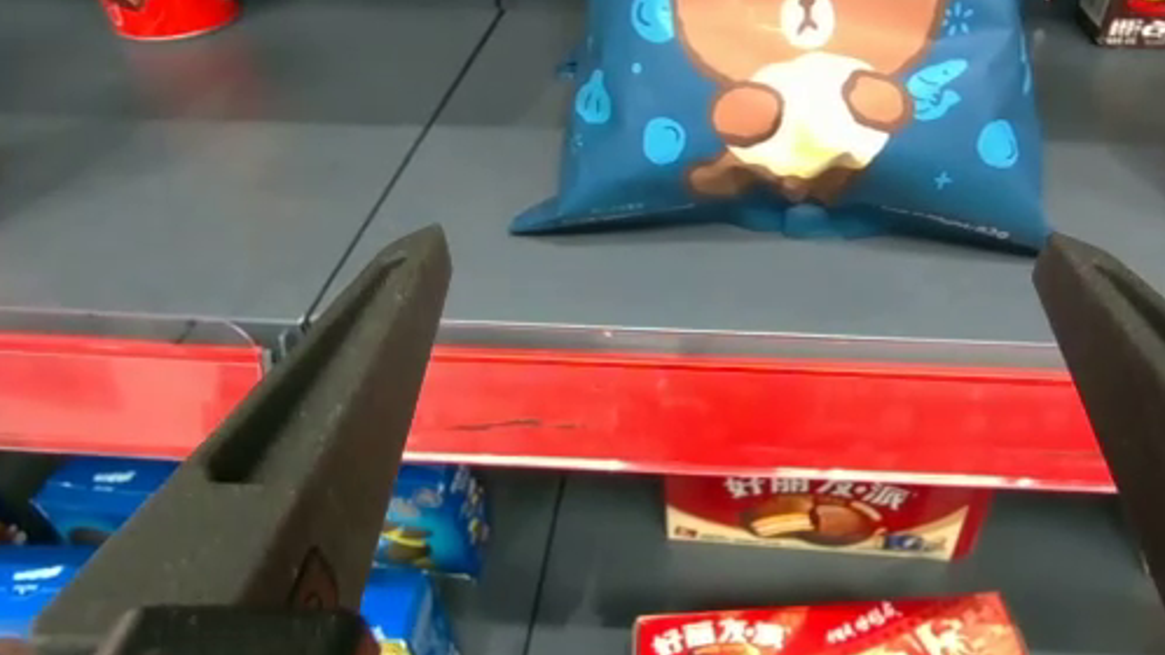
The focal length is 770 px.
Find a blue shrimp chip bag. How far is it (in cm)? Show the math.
Pixel: (803, 101)
Edge pixels: (578, 52), (1025, 52)
Size in pixels = 1025 - 578 = 447 px
Physical size ≈ 14.9 cm
Distance = focal length · physical size / size in pixels = 770 · 14.9 / 447 = 25.7 cm
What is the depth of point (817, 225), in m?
0.282
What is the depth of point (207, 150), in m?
0.337
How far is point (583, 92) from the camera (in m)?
0.266
